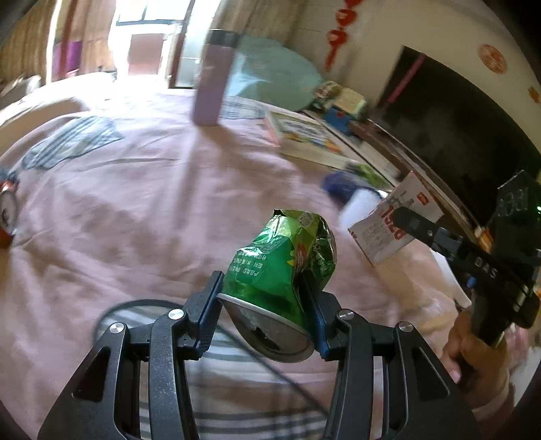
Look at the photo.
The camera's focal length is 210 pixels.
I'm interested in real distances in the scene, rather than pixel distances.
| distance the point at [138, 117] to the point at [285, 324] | 16.7 inches |
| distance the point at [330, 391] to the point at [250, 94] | 62.7 inches |
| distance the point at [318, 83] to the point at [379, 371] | 72.2 inches |
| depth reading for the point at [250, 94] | 51.3 inches |
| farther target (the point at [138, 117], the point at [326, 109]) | the point at [326, 109] |
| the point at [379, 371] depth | 5.2 inches |
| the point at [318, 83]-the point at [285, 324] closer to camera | the point at [285, 324] |
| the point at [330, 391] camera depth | 4.6 inches |
